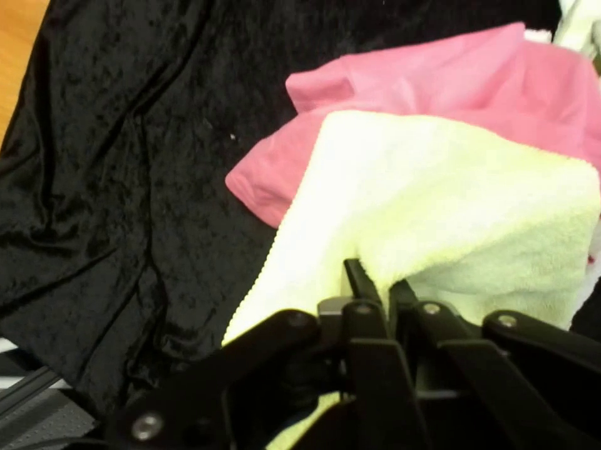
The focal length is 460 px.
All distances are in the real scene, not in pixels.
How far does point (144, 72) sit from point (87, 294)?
238 millimetres

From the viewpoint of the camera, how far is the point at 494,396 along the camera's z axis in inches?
3.44

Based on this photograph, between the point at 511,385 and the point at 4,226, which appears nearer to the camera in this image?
the point at 511,385

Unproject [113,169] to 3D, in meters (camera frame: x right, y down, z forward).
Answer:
(-0.194, -0.058, 0.470)

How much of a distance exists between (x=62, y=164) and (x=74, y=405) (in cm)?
112.4

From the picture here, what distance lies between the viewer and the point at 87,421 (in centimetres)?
131.4

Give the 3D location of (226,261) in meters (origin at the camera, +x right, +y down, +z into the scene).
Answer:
(-0.072, 0.036, 0.446)

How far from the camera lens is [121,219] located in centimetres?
46.7

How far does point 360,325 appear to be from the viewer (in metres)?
0.119

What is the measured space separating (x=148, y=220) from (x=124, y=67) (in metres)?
0.162

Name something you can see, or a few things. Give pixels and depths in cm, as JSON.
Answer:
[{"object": "pink cloth", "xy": [436, 79], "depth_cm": 32.0}]

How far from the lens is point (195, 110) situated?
1.486 ft

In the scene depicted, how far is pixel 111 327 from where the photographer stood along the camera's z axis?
47.4 centimetres

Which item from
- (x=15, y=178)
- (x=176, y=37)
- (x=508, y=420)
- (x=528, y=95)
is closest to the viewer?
(x=508, y=420)

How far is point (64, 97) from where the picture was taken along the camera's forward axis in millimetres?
486

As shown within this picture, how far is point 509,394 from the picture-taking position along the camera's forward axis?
0.088 meters

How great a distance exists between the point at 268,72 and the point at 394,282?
0.337 m

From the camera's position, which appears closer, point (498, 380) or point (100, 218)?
point (498, 380)
